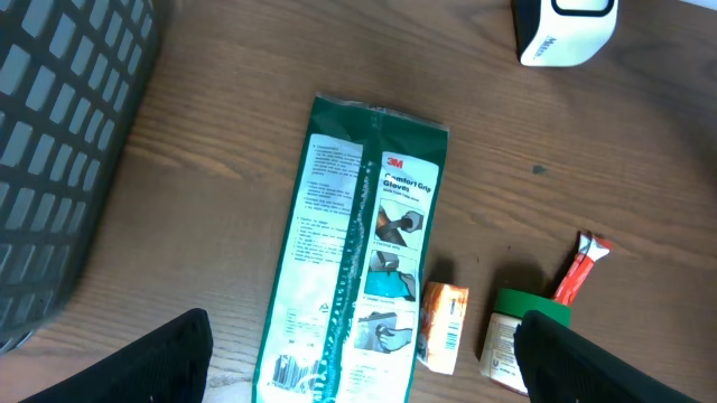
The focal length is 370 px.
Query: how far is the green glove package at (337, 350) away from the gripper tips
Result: 23.6 centimeters
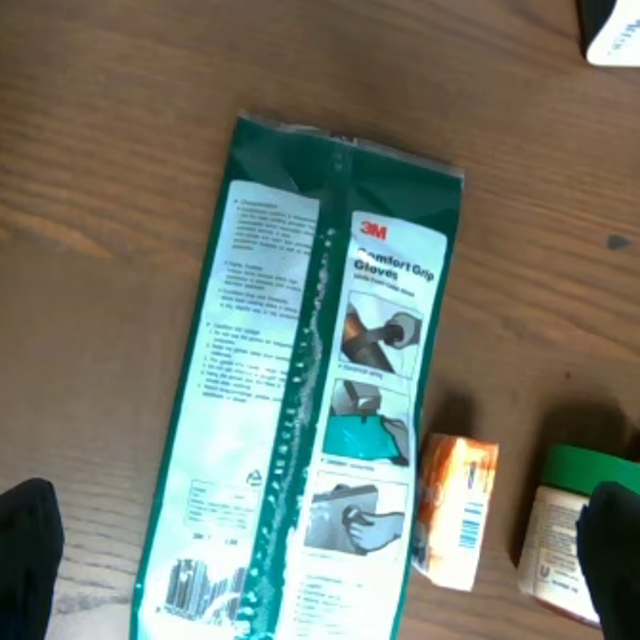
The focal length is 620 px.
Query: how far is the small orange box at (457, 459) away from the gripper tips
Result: 24.4 centimeters
